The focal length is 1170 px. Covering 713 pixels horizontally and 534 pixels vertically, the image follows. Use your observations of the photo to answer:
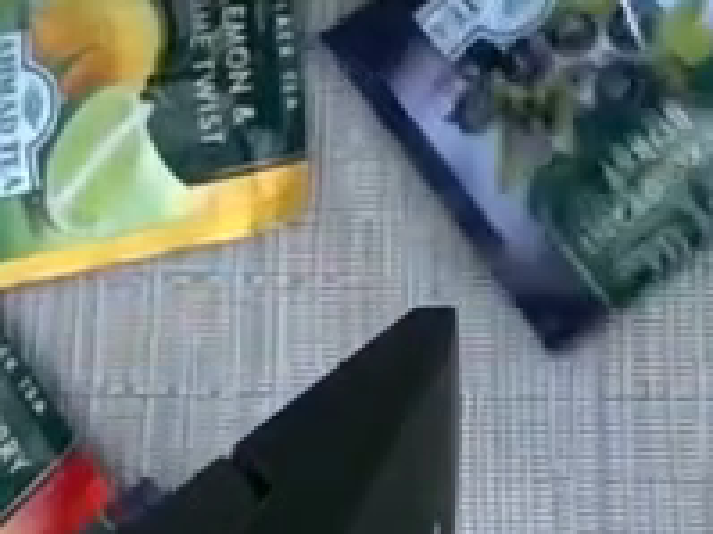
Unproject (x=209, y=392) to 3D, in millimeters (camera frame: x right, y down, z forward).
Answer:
(-24, 21, 210)

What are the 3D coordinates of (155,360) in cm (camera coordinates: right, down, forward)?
(-3.4, 1.6, 21.5)

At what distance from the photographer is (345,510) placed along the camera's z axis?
69mm

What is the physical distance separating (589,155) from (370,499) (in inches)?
5.11

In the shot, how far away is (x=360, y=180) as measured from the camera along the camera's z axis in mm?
207

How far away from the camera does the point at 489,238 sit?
0.20 m

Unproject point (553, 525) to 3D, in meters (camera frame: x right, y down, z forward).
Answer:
(0.032, 0.041, 0.185)

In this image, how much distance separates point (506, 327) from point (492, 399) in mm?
12

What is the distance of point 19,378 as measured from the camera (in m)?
0.22

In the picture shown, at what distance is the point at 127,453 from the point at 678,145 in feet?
0.36

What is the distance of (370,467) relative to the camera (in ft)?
0.24

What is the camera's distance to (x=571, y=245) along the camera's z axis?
0.19 meters

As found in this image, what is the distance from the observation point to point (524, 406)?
7.47 inches

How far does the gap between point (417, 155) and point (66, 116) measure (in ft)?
0.23

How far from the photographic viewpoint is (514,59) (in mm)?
200

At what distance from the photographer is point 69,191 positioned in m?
0.23
